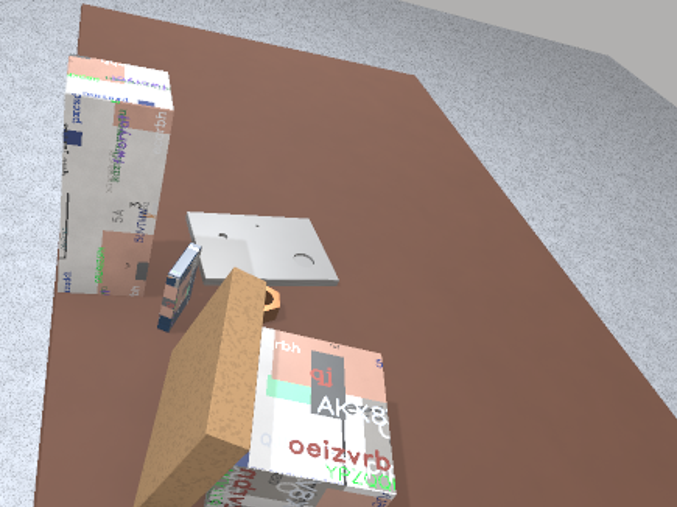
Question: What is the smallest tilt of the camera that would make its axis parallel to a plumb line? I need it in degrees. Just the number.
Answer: 55

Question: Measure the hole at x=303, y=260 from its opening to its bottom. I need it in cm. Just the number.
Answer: 0.3

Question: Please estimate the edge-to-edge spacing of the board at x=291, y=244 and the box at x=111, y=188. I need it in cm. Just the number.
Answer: 5.1

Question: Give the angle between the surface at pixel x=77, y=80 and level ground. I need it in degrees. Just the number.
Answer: 0

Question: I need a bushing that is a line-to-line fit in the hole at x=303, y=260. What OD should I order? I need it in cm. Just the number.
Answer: 2.2

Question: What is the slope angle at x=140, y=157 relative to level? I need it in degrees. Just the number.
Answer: 90

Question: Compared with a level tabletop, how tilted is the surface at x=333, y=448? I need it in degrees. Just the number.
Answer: 0

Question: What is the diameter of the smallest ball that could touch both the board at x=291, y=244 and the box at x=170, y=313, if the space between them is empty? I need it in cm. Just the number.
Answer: 2.5

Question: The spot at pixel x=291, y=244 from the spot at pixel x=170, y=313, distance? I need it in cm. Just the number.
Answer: 18.1

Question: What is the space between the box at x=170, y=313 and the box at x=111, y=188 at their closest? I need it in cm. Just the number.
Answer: 2.5

